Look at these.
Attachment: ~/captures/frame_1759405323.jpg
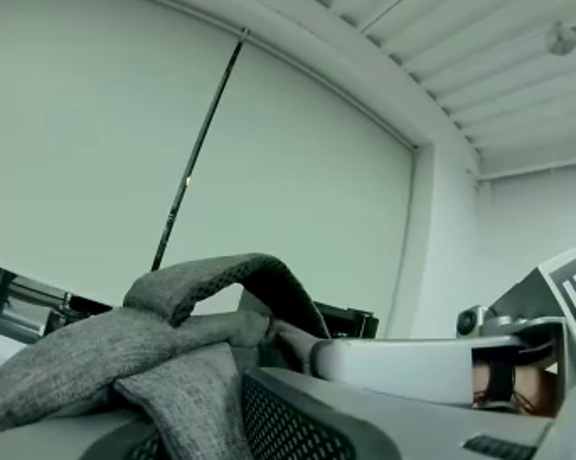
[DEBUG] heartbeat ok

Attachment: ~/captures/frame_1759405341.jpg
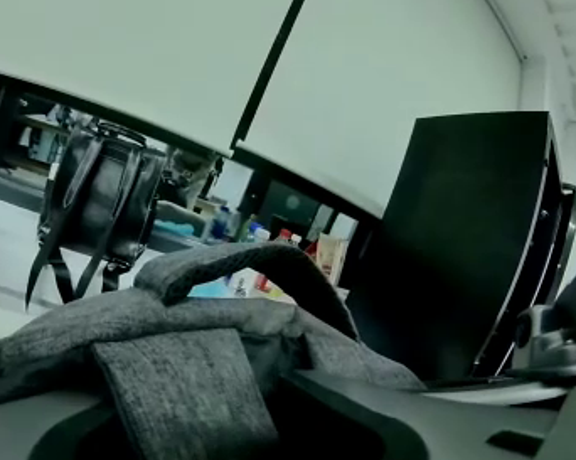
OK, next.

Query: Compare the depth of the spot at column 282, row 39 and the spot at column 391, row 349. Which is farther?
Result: the spot at column 282, row 39
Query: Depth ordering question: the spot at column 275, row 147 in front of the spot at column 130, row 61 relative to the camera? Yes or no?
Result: no
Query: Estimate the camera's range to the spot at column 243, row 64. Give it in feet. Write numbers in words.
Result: two feet
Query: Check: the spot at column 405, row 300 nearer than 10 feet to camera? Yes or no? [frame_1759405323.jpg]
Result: yes
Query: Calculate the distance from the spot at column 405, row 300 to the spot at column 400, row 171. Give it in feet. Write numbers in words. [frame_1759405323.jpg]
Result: three feet
